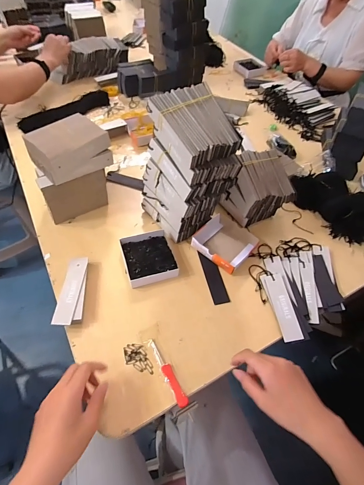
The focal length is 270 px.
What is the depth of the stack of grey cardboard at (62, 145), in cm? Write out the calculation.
Opposite edges: (32, 162), (108, 134)
Real size across the view ≈ 16.1 cm
Apparent size = √((108 - 32)² + (162 - 134)²) = 81 px
Depth = focal length × real size / apparent size = 270 × 16.1 / 81 = 53.7 cm
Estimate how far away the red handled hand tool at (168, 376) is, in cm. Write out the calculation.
Opposite edges: (152, 339), (185, 407)
Real size across the view ≈ 12.0 cm
Apparent size = √((185 - 152)² + (407 - 339)²) = 76 px
Depth = focal length × real size / apparent size = 270 × 12.0 / 76 = 42.6 cm
